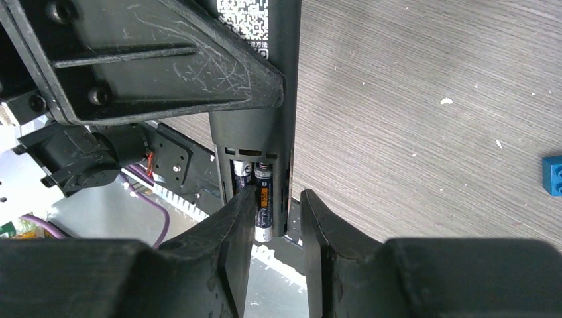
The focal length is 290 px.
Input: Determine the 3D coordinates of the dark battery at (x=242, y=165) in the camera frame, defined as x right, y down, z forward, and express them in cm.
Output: (-1.9, 0.3, 13.8)
